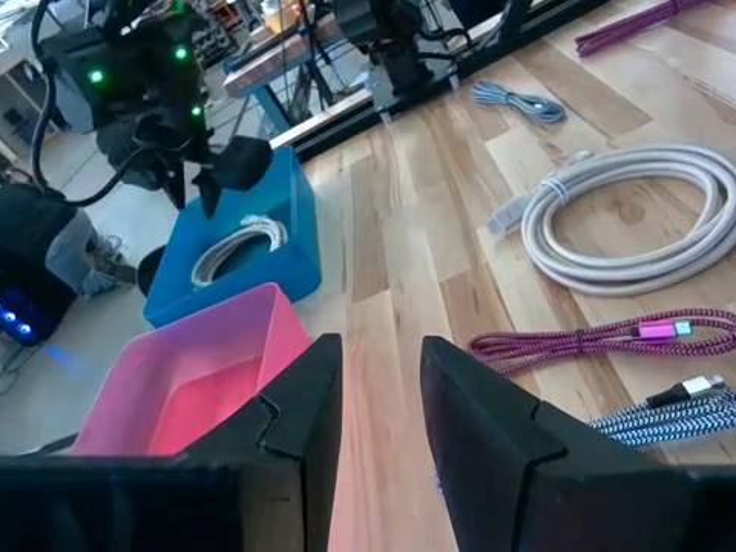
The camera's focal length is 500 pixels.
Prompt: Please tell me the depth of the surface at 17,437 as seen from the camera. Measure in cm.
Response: Its depth is about 244.9 centimeters.

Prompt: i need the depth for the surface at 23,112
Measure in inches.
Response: The surface at 23,112 sits about 163.6 inches away.

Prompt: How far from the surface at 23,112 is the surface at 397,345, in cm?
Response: My estimate is 504.5 centimeters.

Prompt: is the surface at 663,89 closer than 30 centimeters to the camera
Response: No

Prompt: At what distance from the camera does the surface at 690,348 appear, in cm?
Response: That's 28.2 centimeters.

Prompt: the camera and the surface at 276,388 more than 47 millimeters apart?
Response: Yes

